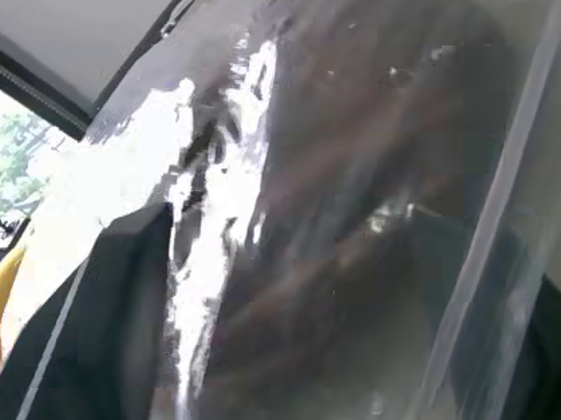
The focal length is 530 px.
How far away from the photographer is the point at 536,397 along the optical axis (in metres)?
0.070

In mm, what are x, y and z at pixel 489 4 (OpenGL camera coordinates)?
(60, 59, -151)

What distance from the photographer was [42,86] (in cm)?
61.0

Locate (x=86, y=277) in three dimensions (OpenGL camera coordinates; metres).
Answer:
(-0.027, -0.009, -0.072)

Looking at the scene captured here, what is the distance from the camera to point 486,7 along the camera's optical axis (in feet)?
0.496

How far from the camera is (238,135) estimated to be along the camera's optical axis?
13.5cm

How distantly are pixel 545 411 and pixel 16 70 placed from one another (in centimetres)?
66.4

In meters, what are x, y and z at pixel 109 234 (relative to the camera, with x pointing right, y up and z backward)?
(-0.027, -0.004, -0.080)

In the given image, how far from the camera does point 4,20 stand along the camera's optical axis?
1.920ft

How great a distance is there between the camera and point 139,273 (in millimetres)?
77

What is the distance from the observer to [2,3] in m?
0.579

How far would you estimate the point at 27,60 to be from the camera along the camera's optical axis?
60.4 centimetres

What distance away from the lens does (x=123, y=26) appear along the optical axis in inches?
24.28
